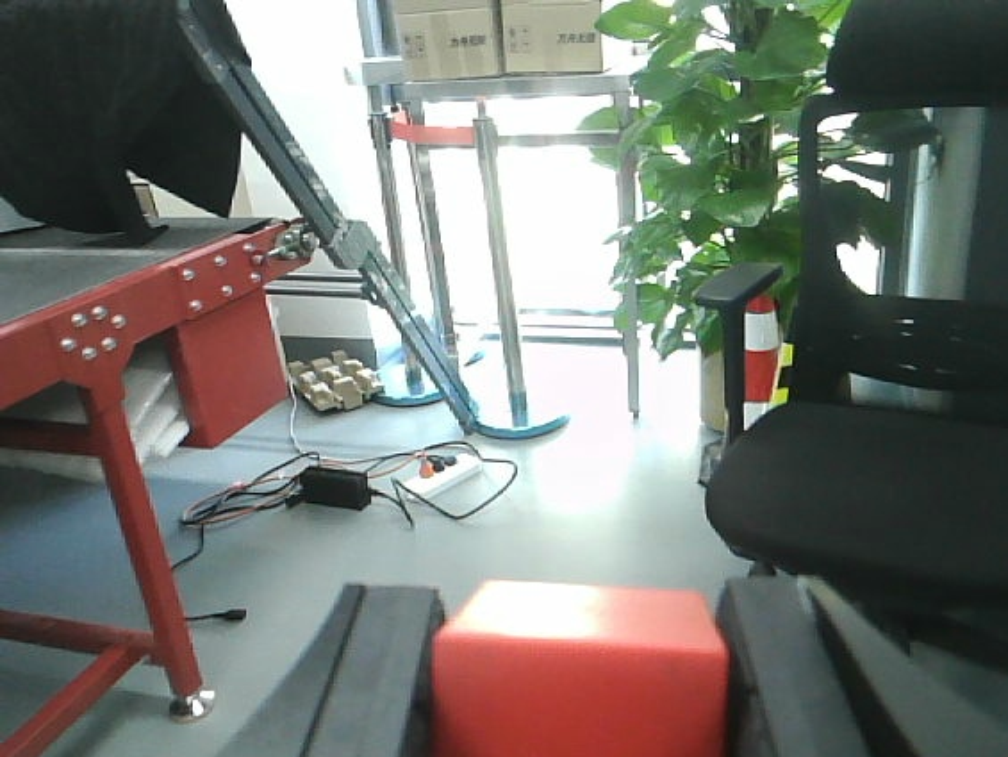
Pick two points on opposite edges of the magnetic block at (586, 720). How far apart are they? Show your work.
Real size ~ 2.9 cm
Edges: (434, 718), (723, 723)
Apparent size = sqrt((723 - 434)**2 + (723 - 718)**2) = 289 px
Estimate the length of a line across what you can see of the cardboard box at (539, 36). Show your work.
Real size ~ 24.0 cm
Edges: (504, 36), (602, 36)
Apparent size = 602 - 504 = 98 px
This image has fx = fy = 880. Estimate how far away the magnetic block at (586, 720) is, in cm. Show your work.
Distance from the camera = focal length * real size / apparent size = 880 * 2.9 / 289 = 8.8 cm
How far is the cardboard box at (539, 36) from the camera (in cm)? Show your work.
Distance from the camera = focal length * real size / apparent size = 880 * 24.0 / 98 = 215.5 cm
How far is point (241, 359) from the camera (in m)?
1.66
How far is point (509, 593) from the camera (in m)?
0.10
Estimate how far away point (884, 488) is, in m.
1.25
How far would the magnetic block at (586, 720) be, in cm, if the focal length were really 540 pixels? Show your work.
Distance from the camera = focal length * real size / apparent size = 540 * 2.9 / 289 = 5.4 cm
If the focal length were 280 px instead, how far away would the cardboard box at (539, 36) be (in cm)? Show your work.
Distance from the camera = focal length * real size / apparent size = 280 * 24.0 / 98 = 68.6 cm
